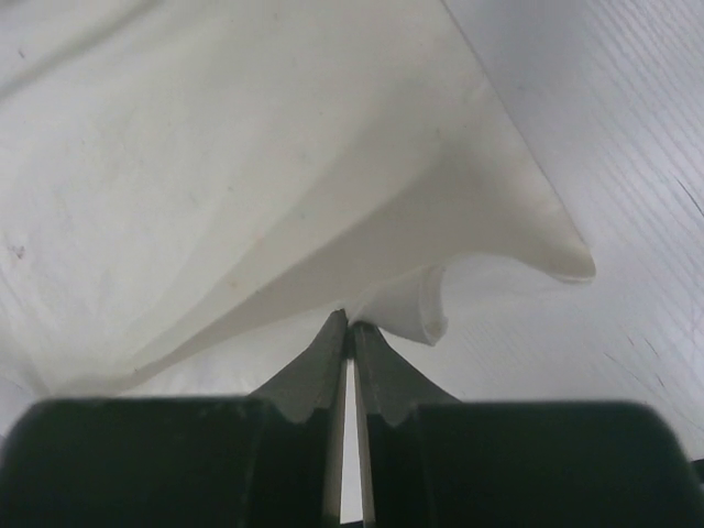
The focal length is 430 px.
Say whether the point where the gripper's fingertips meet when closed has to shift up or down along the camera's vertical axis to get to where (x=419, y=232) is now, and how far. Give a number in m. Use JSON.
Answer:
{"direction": "up", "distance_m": 0.038}

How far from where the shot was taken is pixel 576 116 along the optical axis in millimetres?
183

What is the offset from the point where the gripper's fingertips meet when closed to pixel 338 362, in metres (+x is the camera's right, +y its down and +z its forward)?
(-0.002, 0.004, -0.051)

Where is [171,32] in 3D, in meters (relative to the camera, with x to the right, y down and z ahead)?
(-0.101, -0.132, 0.236)

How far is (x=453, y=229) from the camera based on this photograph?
0.753 feet

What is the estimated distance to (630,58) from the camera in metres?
0.168

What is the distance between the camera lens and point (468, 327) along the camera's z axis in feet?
0.841

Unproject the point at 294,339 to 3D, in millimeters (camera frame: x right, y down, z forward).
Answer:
(-44, 51, 318)

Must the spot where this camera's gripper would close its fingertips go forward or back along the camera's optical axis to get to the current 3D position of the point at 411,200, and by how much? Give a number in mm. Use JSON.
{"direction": "forward", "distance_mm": 81}

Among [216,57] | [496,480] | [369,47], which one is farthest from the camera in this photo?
[216,57]

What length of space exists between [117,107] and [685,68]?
305mm

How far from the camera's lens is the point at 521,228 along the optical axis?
0.216 metres

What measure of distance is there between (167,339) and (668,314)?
1.202 ft

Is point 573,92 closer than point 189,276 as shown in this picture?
Yes

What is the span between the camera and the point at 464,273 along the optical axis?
239 millimetres

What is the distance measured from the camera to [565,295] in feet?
0.736

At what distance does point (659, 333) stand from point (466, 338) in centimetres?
9.8

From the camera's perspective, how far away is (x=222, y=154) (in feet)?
0.862

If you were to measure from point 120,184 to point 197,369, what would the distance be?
0.173 metres

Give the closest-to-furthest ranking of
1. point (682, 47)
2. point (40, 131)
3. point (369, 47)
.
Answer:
point (682, 47), point (369, 47), point (40, 131)

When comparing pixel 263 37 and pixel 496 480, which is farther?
pixel 263 37

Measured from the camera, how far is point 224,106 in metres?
0.246

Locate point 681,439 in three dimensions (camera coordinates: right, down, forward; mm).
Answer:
(186, 96, 242)

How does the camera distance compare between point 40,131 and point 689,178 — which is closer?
point 689,178

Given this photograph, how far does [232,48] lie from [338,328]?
0.182 meters

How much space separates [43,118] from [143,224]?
101 mm

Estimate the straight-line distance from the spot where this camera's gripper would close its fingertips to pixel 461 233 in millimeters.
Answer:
106
